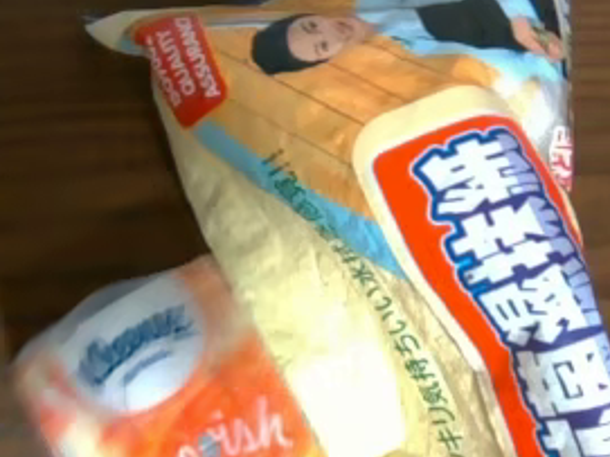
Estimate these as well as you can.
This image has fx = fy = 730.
Question: Tell me the distance from the viewpoint to the surface at (262,386).
[a] 29.2 inches
[b] 6.4 inches
[c] 13.7 inches
Answer: b

Question: Tell me how far into the scene the surface at (473,185) sits, measured from the camera.
[a] 2.9 inches
[b] 6.0 inches
Answer: b

Question: The surface at (343,296) or the surface at (559,12): which one is farther away from the camera?
[a] the surface at (559,12)
[b] the surface at (343,296)
Answer: a

Question: Does the surface at (106,131) fall at a range of less than 17 inches from the camera?
[a] Yes
[b] No
Answer: a

